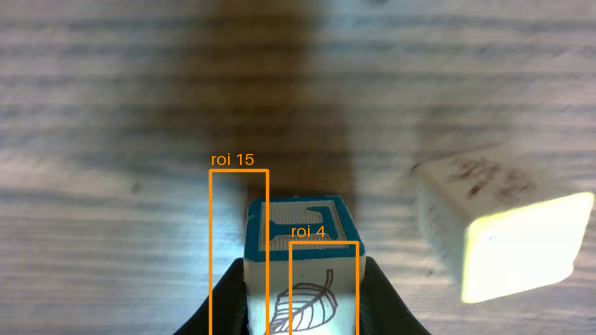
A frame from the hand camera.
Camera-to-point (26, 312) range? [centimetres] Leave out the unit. 11.1
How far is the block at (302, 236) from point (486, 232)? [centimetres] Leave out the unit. 4.5
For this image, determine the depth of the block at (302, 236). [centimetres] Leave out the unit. 8.1
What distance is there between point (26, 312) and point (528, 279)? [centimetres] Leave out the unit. 16.6
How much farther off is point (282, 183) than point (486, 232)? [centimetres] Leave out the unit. 2.5
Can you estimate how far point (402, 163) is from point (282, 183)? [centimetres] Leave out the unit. 3.8
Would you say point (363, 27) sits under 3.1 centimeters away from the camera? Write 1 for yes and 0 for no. 0
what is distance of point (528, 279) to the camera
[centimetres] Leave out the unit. 8.0
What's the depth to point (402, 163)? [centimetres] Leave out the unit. 9.6
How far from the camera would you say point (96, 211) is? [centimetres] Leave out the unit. 9.4
